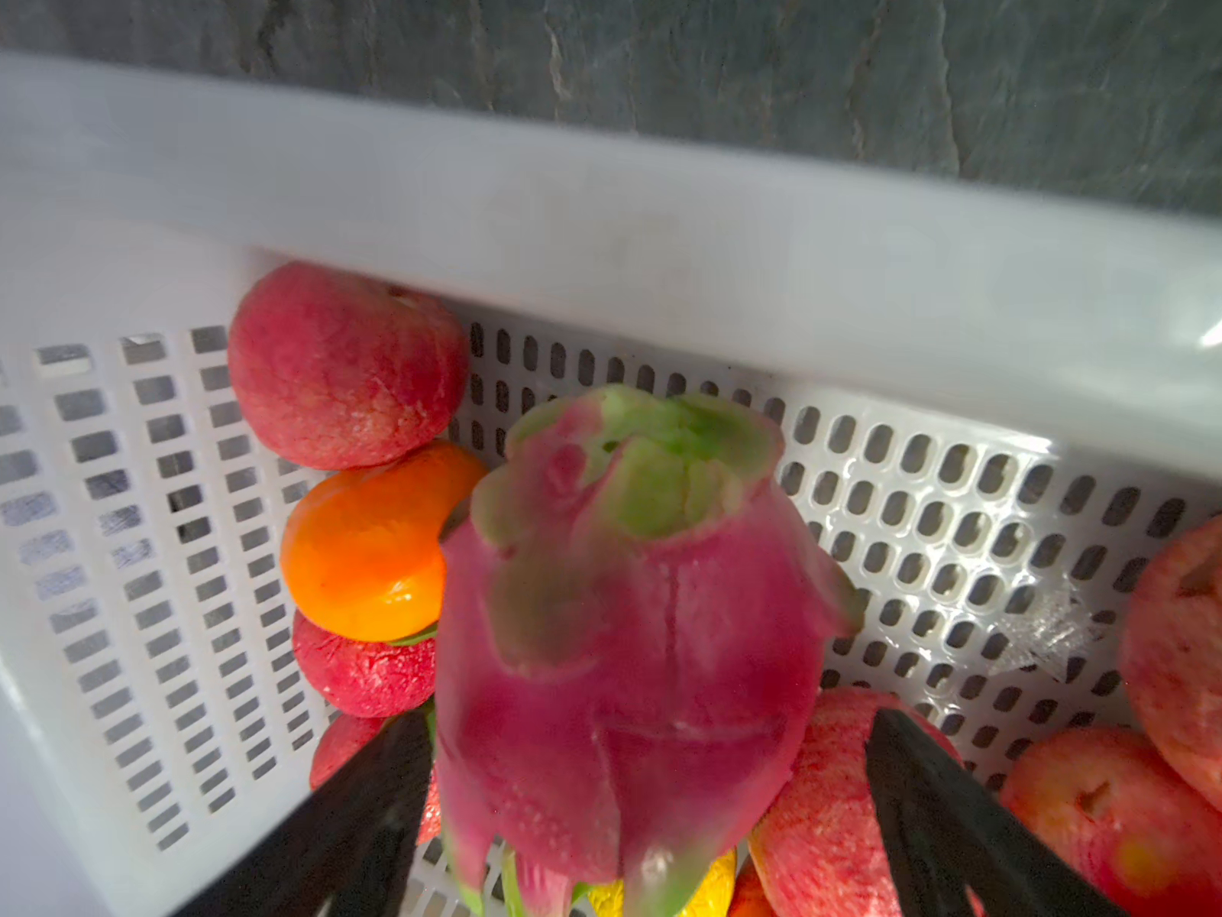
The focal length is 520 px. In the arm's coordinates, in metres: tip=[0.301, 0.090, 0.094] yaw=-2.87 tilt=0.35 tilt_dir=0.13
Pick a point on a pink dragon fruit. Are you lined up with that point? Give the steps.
Pink dragon fruit: pixel (650, 600)
Where the gripper would land: (644, 735)
Offset right in the image ≈ 0.001 m
Offset up in the image ≈ 0.029 m
Image right, in the arm's axes = (cos(yaw), sin(yaw)) = (cos(-2.87), sin(-2.87)) = (-0.963, -0.268)
Image up, in the arm's axes = (-sin(yaw), cos(yaw)) = (0.268, -0.963)
Move = offset right × image right + offset up × image up = 0.001 × (-0.963, -0.268) + 0.029 × (0.268, -0.963) = (0.007, -0.028) m
Goal = tip + move = (0.301, 0.090) + (0.007, -0.028) = (0.308, 0.062) m
Distance to move = √(0.007² + (-0.028)²) = 0.029 m
Lined up (within 0.02 m)? 0.029 ≥ 0.02, so no
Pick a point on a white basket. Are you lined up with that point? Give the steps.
White basket: pixel (105, 498)
Where the gripper would land: (644, 735)
Offset right in the image ≈ -0.148 m
Offset up in the image ≈ 0.019 m
Image right, in the arm's axes = (cos(yaw), sin(yaw)) = (cos(-2.87), sin(-2.87)) = (-0.963, -0.268)
Image up, in the arm's axes = (-sin(yaw), cos(yaw)) = (0.268, -0.963)
Move = offset right × image right + offset up × image up = -0.148 × (-0.963, -0.268) + 0.019 × (0.268, -0.963) = (0.148, 0.021) m
Goal = tip + move = (0.301, 0.090) + (0.148, 0.021) = (0.449, 0.111) m
Distance to move = √(0.148² + 0.021²) = 0.149 m
Lined up (within 0.02 m)? 0.149 ≥ 0.02, so no
